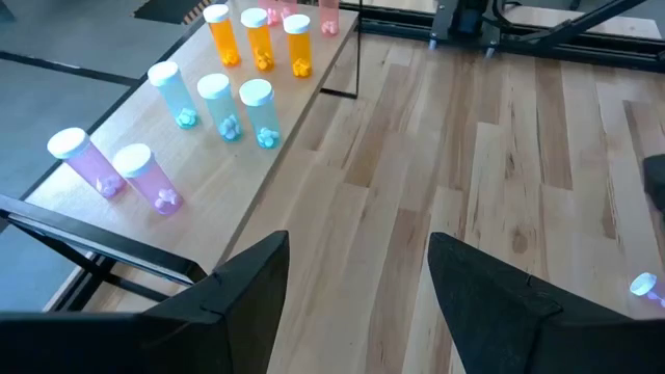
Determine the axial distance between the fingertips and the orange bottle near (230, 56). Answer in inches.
12.6

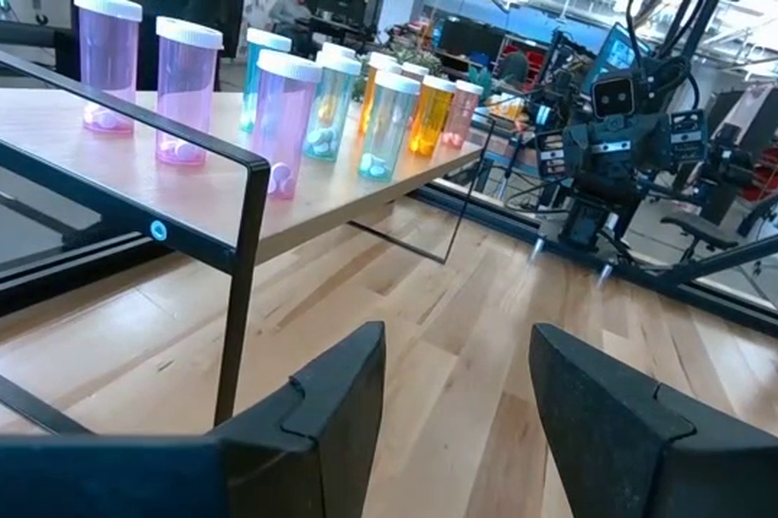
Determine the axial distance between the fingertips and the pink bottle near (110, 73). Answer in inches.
5.6

